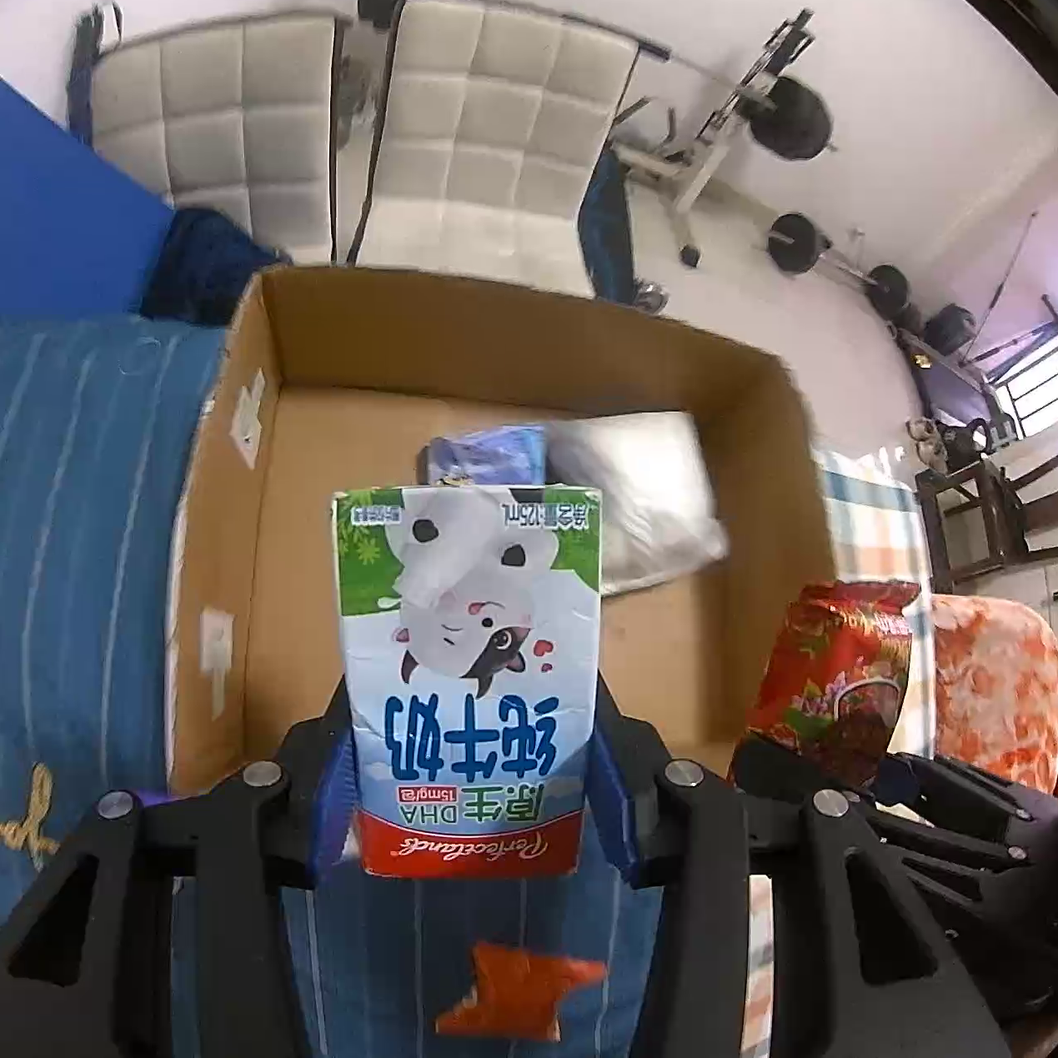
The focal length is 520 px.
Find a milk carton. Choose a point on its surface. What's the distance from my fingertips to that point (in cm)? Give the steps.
Where the fingertips would meet: pixel (467, 669), depth ≈ 13.1 cm
Milk carton: pixel (467, 589), depth ≈ 8.9 cm
Ahead = object depth - fingertip depth = 8.9 - 13.1 = -4.2 cm
Right of the fingertips ≈ 0.0 cm
Down from the fingertips ≈ -2.5 cm
Total distance = √(ahead² + right² + down²) = √((-4.2)² + 0.0² + (-2.5)²) = 4.9 cm
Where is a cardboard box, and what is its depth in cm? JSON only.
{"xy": [342, 367], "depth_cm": 29.8}
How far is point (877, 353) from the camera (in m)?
1.751
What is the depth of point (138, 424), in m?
0.291
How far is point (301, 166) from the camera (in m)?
0.587
